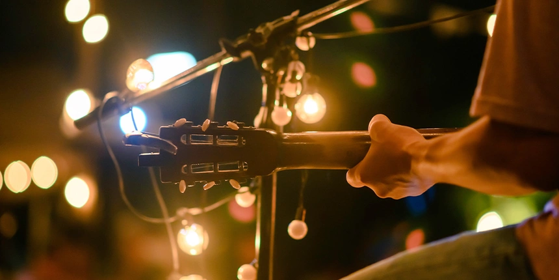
**Measure the guitar neck near (331, 149) to the guitar headstock near (214, 152), straight line.**
162mm

**Give me the range from the camera to the guitar headstock near (214, 152).**
539mm

**What distance separates pixel (514, 236) from the camera?**
360mm

